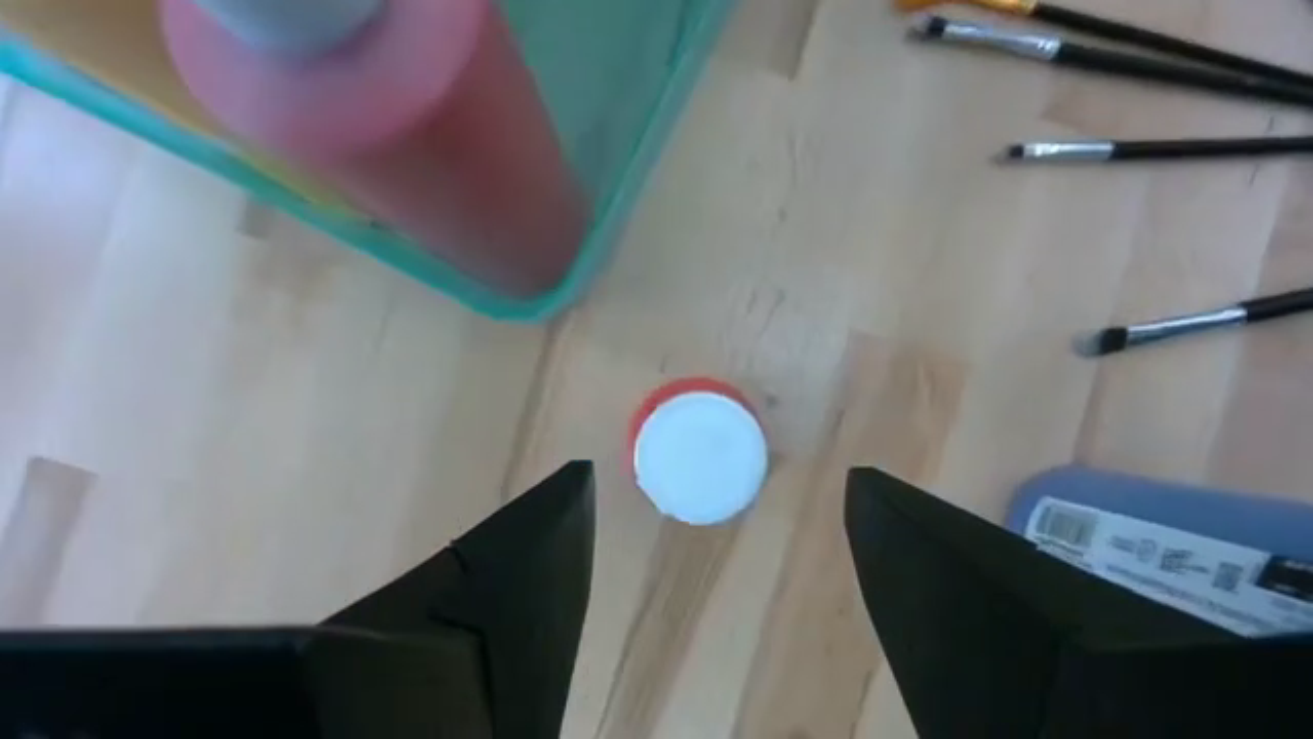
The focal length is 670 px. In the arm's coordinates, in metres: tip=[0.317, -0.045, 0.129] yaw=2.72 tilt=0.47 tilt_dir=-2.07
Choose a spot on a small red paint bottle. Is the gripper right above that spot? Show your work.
Small red paint bottle: pixel (700, 452)
Spot straight below the gripper: (709, 485)
Error right in the image ≈ -0.002 m
Error up in the image ≈ 0.007 m
Image right, in the arm's axes = (cos(yaw), sin(yaw)) = (cos(2.72), sin(2.72)) = (-0.912, 0.409)
Image up, in the arm's axes = (-sin(yaw), cos(yaw)) = (-0.409, -0.912)
Move = error right × image right + error up × image up = -0.002 × (-0.912, 0.409) + 0.007 × (-0.409, -0.912) = (-0.001, -0.007) m
New position = tip + move = (0.317, -0.045) + (-0.001, -0.007) = (0.316, -0.052) m
Distance to move = √((-0.001)² + (-0.007)²) = 0.007 m
Lined up (within 0.02 m)? 0.007 < 0.02, so yes
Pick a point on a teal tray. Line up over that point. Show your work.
Teal tray: pixel (614, 196)
Spot straight below the gripper: (709, 485)
Error right in the image ≈ -0.024 m
Error up in the image ≈ 0.097 m
Image right, in the arm's axes = (cos(yaw), sin(yaw)) = (cos(2.72), sin(2.72)) = (-0.912, 0.409)
Image up, in the arm's axes = (-sin(yaw), cos(yaw)) = (-0.409, -0.912)
Move = error right × image right + error up × image up = -0.024 × (-0.912, 0.409) + 0.097 × (-0.409, -0.912) = (-0.018, -0.098) m
New position = tip + move = (0.317, -0.045) + (-0.018, -0.098) = (0.299, -0.143) m
Distance to move = √((-0.018)² + (-0.098)²) = 0.100 m
Already lined up (within 0.02 m)? 0.100 ≥ 0.02, so no
